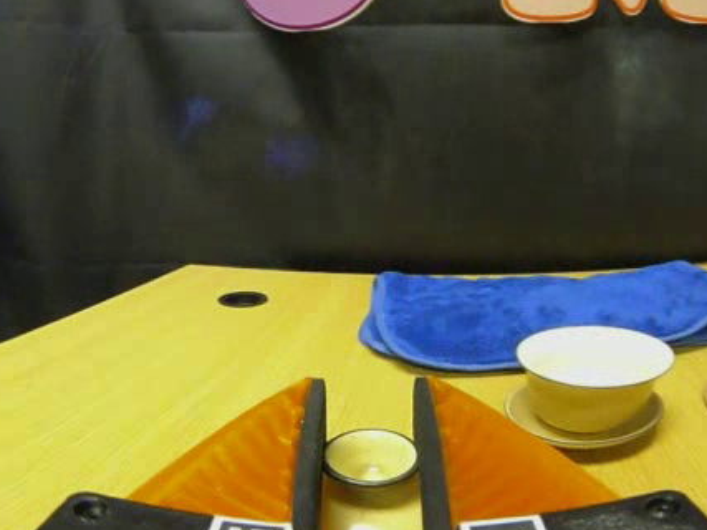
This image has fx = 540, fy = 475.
How far away from the viewer does the point at (186,105) sit, in cm? Format: JSON
Answer:
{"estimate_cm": 64.4}
Camera distance of the point at (595,373), in cm? Format: JSON
Answer:
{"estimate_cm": 25.2}
Please determine whether the point at (348,70) is closer to the camera than the point at (146,274). Format: JSON
Answer:
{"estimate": true}
Between the point at (186,105) and the point at (307,265), what's the distance, in cm? Format: JSON
Answer:
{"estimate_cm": 28.9}
Is the point at (264,373) set back farther from the camera than the point at (33,297)? Format: JSON
Answer:
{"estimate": false}
what is distance of the point at (307,265) to the camera
Use cm. Format: JSON
Answer:
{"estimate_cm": 69.1}
